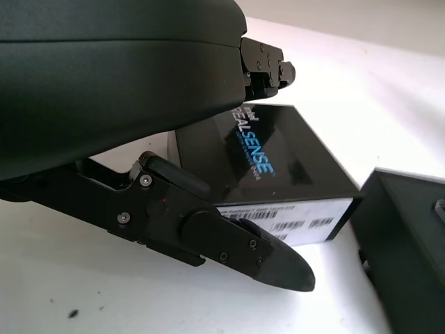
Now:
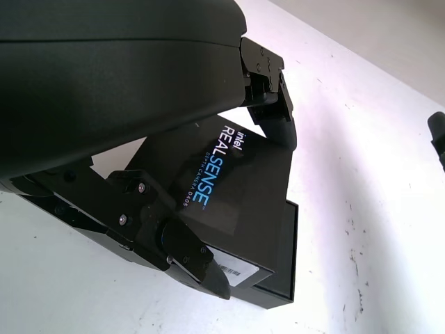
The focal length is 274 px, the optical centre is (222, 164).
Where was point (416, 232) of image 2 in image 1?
out of view
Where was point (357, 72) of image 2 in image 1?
[407, 34]
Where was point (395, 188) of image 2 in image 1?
out of view
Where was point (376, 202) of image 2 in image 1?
out of view
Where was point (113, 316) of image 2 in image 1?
out of view
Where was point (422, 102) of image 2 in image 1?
out of view
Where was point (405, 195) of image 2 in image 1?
out of view
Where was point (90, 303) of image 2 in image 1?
out of view
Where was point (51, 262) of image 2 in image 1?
out of view
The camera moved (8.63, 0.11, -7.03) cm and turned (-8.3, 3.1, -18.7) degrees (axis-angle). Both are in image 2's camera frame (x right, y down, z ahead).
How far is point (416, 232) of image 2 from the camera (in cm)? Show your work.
Same point in image 1: out of view, so can't triangulate
Estimated depth ≈ 35.9 cm
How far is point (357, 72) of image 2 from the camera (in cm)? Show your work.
Same point in image 1: (407, 34)
Lens distortion: small
Without the rotation = (407, 34) rotated by (8.3, -3.1, 18.7) degrees = (436, 57)
Shift in x = 436 - 357 = 79 px
Pixels from centre = 436 - 222 = 214 px
Depth = (focal length · move right - pixels from centre · move ahead) / shift = (274 · 8.63 - 214 · (-7.03)) / 79 = (2364.62 - (-1504.42)) / 79 = 3869.04 / 79 = 49.0 cm
